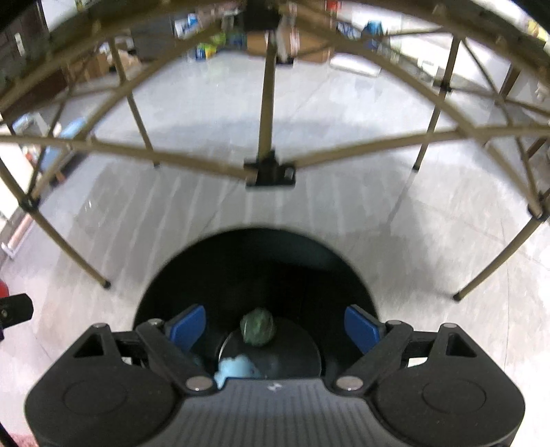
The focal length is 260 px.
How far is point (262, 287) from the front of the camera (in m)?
0.36

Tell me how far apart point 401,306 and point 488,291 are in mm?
277

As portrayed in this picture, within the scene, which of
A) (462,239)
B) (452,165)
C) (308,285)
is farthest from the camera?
(452,165)

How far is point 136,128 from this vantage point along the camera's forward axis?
89.8cm

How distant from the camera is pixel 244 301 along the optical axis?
385mm

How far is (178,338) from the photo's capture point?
0.09m

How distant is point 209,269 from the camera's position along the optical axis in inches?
10.79

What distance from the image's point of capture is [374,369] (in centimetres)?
6.1

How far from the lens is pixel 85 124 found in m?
0.18

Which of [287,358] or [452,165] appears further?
[452,165]

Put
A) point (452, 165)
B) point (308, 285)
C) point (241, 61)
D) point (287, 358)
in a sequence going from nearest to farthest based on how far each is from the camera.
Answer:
point (308, 285) < point (287, 358) < point (452, 165) < point (241, 61)

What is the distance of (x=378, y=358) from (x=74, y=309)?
0.69 m

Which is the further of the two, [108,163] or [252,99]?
[252,99]

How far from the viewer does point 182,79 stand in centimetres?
120.0

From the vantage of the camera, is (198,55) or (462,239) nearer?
(462,239)

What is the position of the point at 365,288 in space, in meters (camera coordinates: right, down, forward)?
(0.076, 0.035, 0.210)

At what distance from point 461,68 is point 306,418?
7.414ft

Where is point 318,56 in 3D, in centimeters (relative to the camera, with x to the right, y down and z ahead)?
(24.5, -113.9, 119.6)

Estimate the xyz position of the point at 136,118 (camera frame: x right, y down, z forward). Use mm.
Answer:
(-392, -361, 568)

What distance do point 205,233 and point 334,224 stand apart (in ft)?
1.00

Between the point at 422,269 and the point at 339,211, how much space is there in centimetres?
24.5

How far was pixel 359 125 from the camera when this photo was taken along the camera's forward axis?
826 mm

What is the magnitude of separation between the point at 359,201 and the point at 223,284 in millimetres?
448
